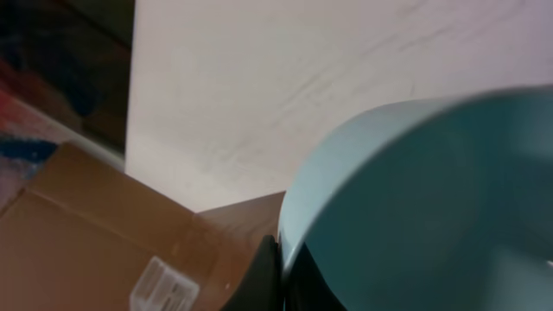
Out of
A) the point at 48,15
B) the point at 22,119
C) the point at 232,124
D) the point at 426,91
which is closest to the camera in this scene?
the point at 426,91

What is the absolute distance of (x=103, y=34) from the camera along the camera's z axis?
52.30 inches

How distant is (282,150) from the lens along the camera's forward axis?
17.89 inches

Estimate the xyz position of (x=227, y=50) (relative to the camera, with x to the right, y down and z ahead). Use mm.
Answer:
(-53, -118, 318)

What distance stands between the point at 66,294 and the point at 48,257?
5.86 inches

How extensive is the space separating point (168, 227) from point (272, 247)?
1.27 meters

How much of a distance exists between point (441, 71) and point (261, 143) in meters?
0.29

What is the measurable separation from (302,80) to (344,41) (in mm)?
70

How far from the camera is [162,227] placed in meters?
1.22

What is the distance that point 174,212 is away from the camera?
1.25 meters

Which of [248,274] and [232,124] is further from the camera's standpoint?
[232,124]

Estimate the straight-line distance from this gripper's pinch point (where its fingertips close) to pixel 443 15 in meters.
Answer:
0.21

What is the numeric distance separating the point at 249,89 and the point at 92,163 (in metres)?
1.08

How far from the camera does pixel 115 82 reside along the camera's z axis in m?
1.29

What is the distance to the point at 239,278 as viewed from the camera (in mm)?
537

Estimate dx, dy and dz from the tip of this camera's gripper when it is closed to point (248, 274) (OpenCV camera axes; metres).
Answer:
(-0.006, -0.007, -0.029)

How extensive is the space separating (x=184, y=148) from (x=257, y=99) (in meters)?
0.33

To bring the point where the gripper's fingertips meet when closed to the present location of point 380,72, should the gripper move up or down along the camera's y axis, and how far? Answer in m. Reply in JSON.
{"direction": "up", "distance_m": 0.110}

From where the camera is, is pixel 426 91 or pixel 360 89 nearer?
pixel 426 91

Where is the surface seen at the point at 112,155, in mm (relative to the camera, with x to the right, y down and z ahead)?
(-693, 4, 1199)

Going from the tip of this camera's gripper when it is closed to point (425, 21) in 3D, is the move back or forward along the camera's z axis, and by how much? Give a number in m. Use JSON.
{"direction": "forward", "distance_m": 0.110}

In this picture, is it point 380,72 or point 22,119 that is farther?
point 22,119

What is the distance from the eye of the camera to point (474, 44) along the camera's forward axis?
0.666 feet

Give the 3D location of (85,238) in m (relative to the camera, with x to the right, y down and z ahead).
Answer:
(-0.730, 0.325, 1.078)

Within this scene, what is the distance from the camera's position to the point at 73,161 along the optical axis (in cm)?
112.6

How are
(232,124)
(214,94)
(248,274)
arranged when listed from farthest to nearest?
(232,124)
(214,94)
(248,274)

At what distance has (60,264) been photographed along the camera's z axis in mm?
1021
